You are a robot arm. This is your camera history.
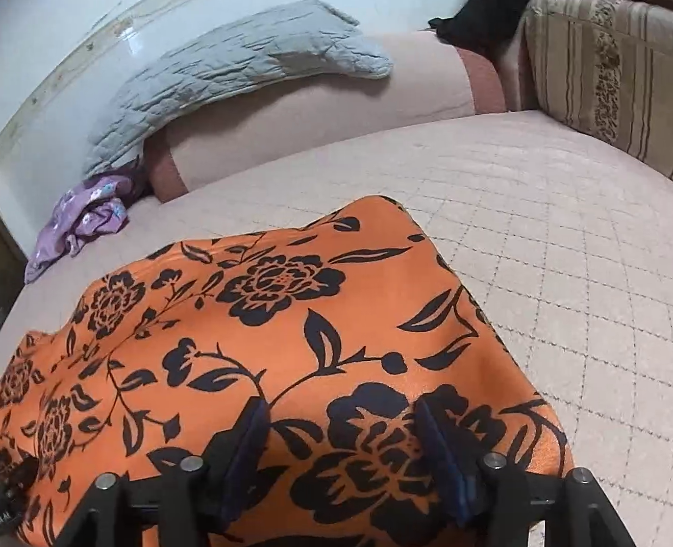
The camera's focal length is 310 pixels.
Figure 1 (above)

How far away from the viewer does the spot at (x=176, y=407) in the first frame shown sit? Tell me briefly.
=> About 12.8cm.
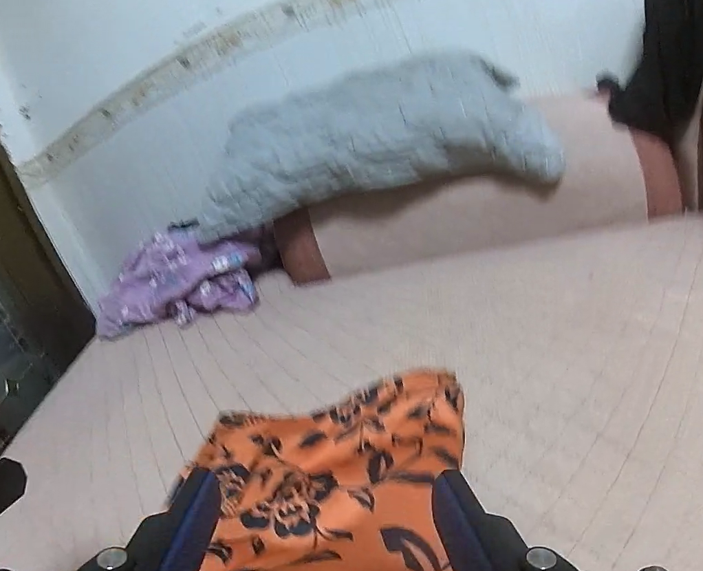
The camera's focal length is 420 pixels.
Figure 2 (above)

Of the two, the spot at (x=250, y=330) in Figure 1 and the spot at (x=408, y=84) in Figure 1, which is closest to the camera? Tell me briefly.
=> Pretty sure it's the spot at (x=250, y=330) in Figure 1.
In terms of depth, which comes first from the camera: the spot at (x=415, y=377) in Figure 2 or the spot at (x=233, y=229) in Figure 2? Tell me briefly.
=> Should be the spot at (x=415, y=377) in Figure 2.
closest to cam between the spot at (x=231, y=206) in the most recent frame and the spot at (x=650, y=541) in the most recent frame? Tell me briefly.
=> The spot at (x=650, y=541) in the most recent frame is nearer.
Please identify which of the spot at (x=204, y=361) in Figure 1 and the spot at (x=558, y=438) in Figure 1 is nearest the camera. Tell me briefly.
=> It looks like the spot at (x=558, y=438) in Figure 1 is nearer.
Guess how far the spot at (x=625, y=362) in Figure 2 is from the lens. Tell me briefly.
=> Estimated at 37.5cm.
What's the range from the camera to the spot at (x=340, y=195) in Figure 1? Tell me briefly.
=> Somewhere near 34.7cm.
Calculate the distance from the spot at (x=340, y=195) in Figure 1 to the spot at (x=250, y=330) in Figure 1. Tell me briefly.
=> Straight line: 23.3cm.
